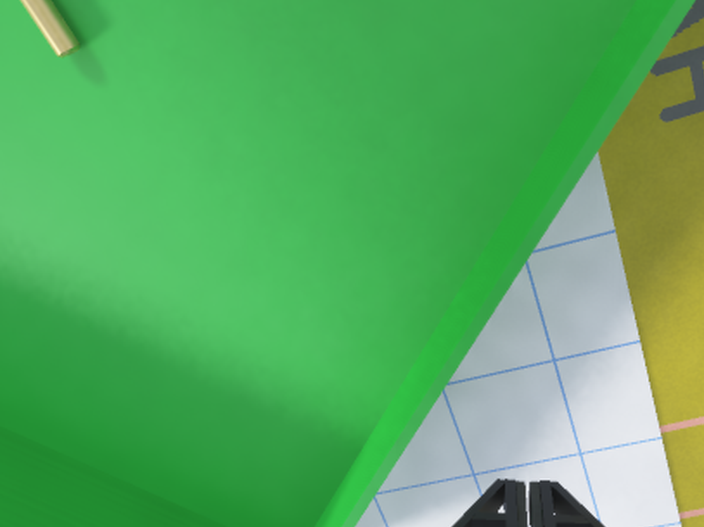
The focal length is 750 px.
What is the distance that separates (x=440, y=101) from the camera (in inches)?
5.53

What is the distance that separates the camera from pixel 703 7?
128 mm

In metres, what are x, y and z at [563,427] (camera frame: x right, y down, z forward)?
(0.048, 0.038, 0.166)

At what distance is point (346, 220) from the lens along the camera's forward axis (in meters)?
0.153

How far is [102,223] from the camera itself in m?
0.165

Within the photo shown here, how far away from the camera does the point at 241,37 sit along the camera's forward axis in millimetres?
144

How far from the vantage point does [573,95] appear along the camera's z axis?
135 millimetres

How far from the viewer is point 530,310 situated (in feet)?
0.512

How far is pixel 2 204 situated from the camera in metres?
0.167

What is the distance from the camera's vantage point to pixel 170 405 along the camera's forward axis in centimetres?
18.0
